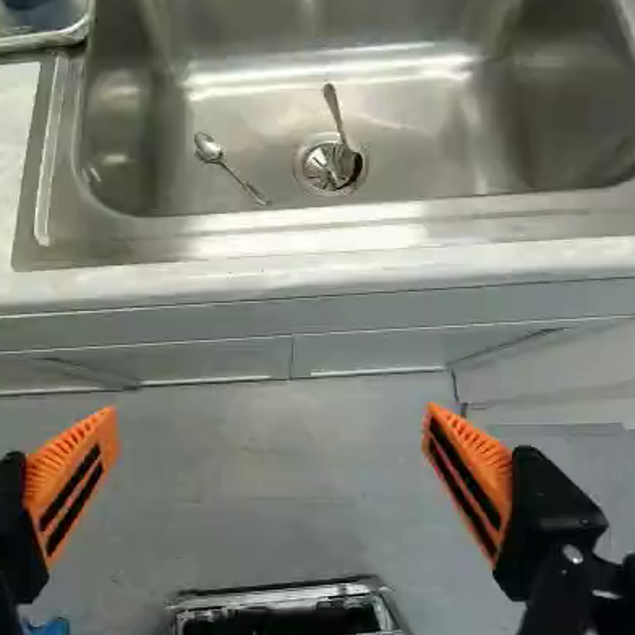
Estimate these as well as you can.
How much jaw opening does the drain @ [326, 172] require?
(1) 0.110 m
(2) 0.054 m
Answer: 1
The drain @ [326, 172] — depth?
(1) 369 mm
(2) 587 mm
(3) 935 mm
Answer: 2
